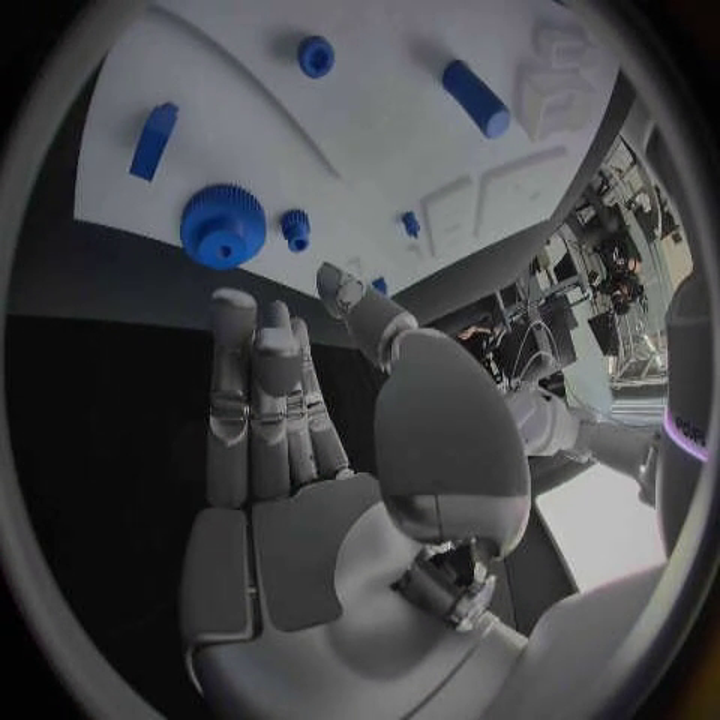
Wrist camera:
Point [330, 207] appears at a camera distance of fourteen centimetres.
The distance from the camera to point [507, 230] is twenty-three centimetres.
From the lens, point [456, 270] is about thirty-five centimetres away.
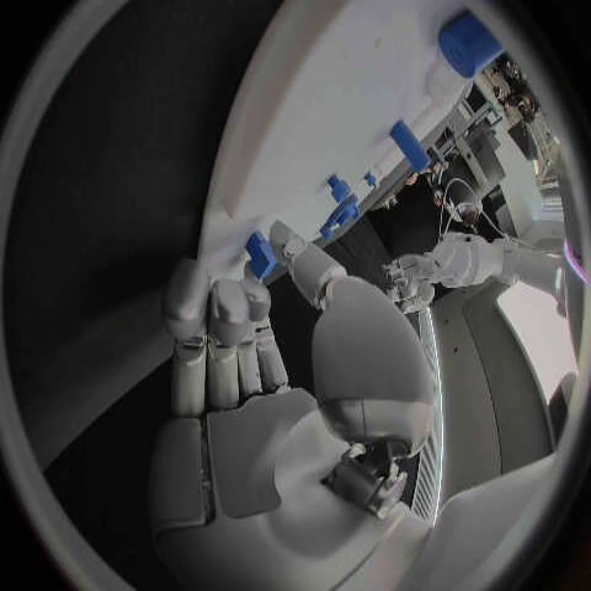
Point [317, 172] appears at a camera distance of eight centimetres.
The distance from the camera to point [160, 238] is six centimetres.
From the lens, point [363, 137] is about eight centimetres away.
